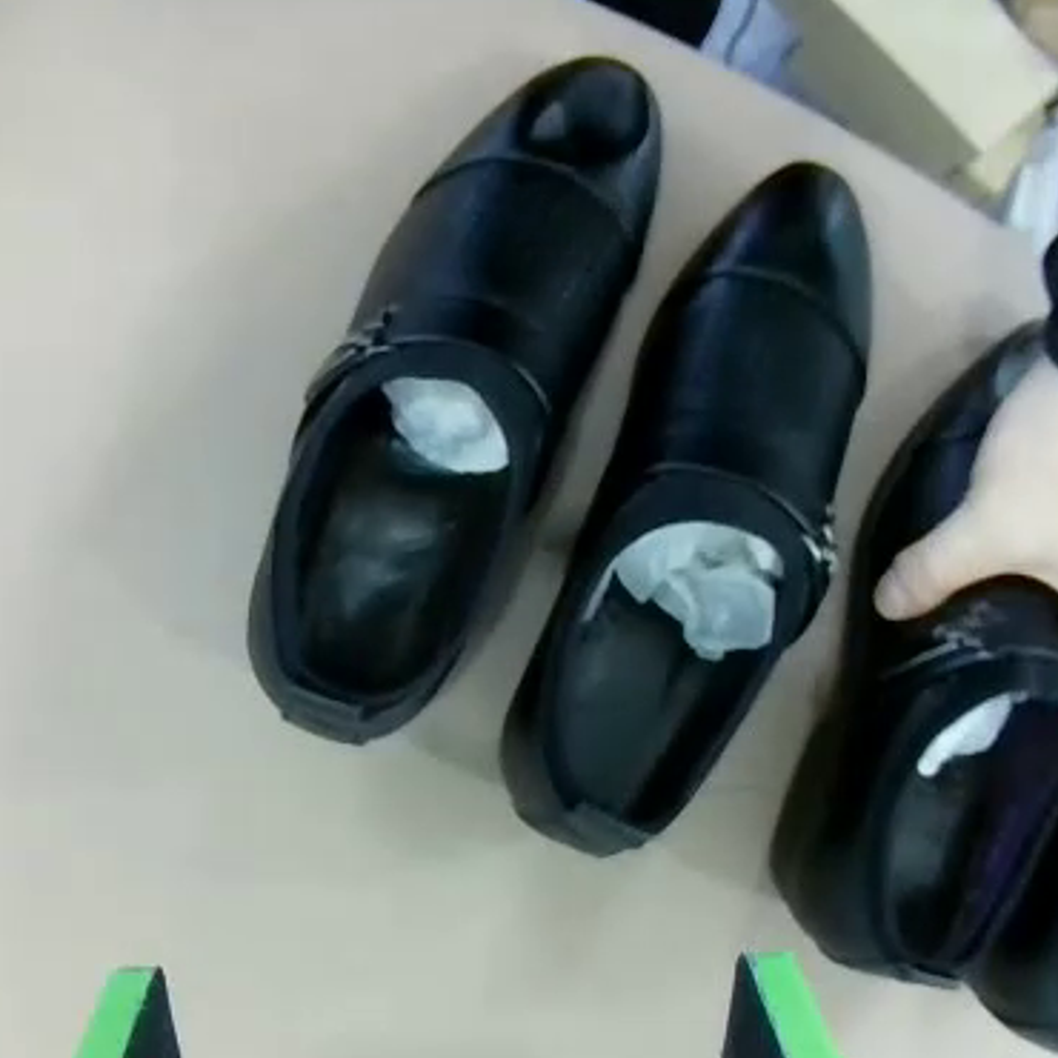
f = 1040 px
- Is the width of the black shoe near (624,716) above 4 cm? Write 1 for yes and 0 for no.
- 1
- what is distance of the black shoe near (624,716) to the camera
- Measured from the camera, the black shoe near (624,716) is 36.5 cm away.
